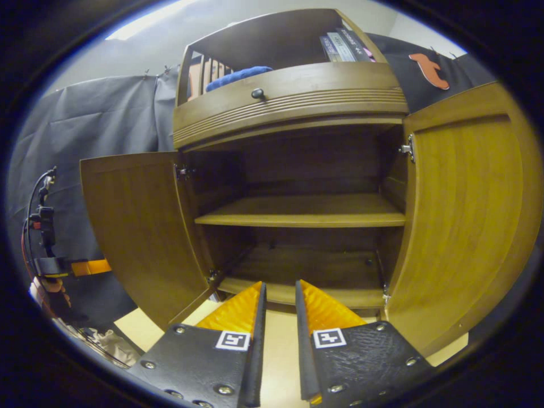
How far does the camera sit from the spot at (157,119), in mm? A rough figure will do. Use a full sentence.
Looking through the camera, the spot at (157,119) is about 645 millimetres away.
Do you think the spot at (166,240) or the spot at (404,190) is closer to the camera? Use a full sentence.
Between the spot at (166,240) and the spot at (404,190), the one more in the foreground is the spot at (404,190).
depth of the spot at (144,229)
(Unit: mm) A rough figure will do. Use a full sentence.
The spot at (144,229) sits 315 millimetres from the camera.
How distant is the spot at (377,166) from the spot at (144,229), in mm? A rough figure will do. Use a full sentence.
The distance of the spot at (144,229) from the spot at (377,166) is about 644 millimetres.
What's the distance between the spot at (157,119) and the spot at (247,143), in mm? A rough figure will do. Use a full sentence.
The spot at (157,119) and the spot at (247,143) sit about 596 millimetres from each other.
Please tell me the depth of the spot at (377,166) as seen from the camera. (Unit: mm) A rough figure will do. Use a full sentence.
The spot at (377,166) appears at a camera distance of 478 millimetres.
